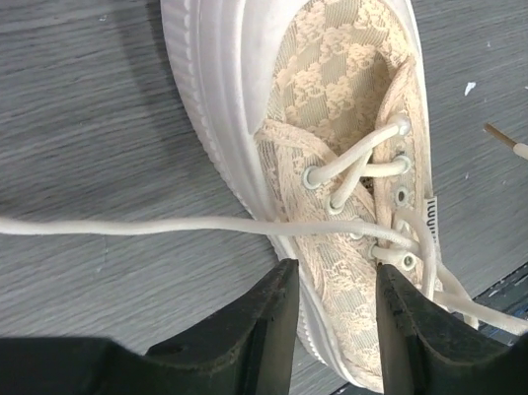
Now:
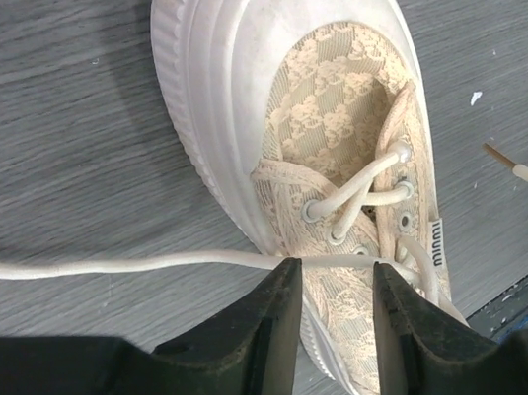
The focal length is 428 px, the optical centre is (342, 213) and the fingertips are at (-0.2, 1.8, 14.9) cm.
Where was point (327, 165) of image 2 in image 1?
[327, 137]
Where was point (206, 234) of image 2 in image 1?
[203, 205]
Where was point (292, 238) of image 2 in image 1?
[292, 203]
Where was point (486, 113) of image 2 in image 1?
[479, 105]
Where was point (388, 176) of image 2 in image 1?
[387, 149]
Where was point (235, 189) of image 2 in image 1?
[238, 151]
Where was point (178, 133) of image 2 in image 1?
[181, 96]
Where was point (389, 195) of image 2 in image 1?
[387, 167]
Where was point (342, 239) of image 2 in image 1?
[341, 209]
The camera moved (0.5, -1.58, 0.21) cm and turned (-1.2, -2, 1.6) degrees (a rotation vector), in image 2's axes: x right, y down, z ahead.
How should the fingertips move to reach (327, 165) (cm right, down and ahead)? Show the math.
Match in image 1: (327, 137)
Lens distortion: small
With the camera's turn undone = (327, 137) rotated by (1.2, 2, -1.6) degrees = (340, 128)
Parallax in y = 128 − 165 = -37 px
Pixels from centre = 128 − 213 = -85 px
Depth = (focal length × move down − pixels from centre × move ahead) ÷ parallax = (428 × (-1.58) − (-85) × 0.21) ÷ (-37) = (-676.24 − (-17.85)) ÷ (-37) = -658.39 ÷ (-37) = 17.8 cm
Right of the camera = (x − centre x) × depth ÷ focal length = (327 − 342) × 17.8 ÷ 428 = -0.6 cm
Down from the camera = (y − centre y) × depth ÷ focal length = (165 − 213) × 17.8 ÷ 428 = -2.0 cm
From the fingertips = (right, down, depth) − fingertips = (-0.6, -2.0, 17.8) − (-0.2, 1.8, 14.9) = (-0.4, -3.8, 2.9) cm
Between the fingers? no
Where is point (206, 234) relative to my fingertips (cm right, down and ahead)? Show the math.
Match in image 1: (203, 205)
Lens distortion: small
With the camera's turn undone = (203, 205) rotated by (1.2, 2, -1.6) degrees = (219, 200)
Parallax in y = 200 − 234 = -34 px
Pixels from centre = 200 − 213 = -13 px
Depth = (focal length × move down − pixels from centre × move ahead) ÷ parallax = (428 × (-1.58) − (-13) × 0.21) ÷ (-34) = (-676.24 − (-2.73)) ÷ (-34) = -673.51 ÷ (-34) = 19.8 cm
Right of the camera = (x − centre x) × depth ÷ focal length = (206 − 342) × 19.8 ÷ 428 = -6.3 cm
Down from the camera = (y − centre y) × depth ÷ focal length = (234 − 213) × 19.8 ÷ 428 = 1.0 cm
From the fingertips = (right, down, depth) − fingertips = (-6.3, 1.0, 19.8) − (-0.2, 1.8, 14.9) = (-6.1, -0.8, 4.9) cm
Between the fingers? no
